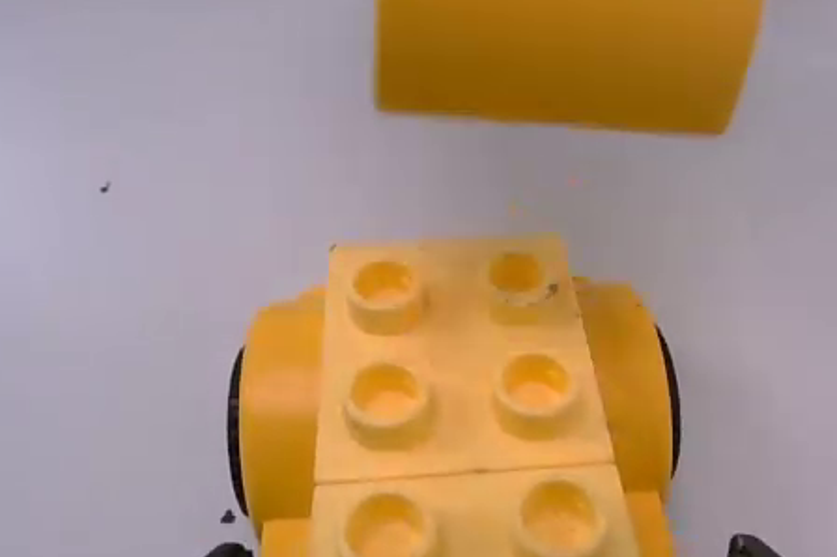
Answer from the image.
Q: Does dragging the black wheel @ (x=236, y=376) leftward take it away from the middle of the image?
A: yes
Q: Tapping the black wheel on its right side as the camera sees it: will that move the black wheel away from the pale yellow block @ (x=460, y=361)?
A: yes
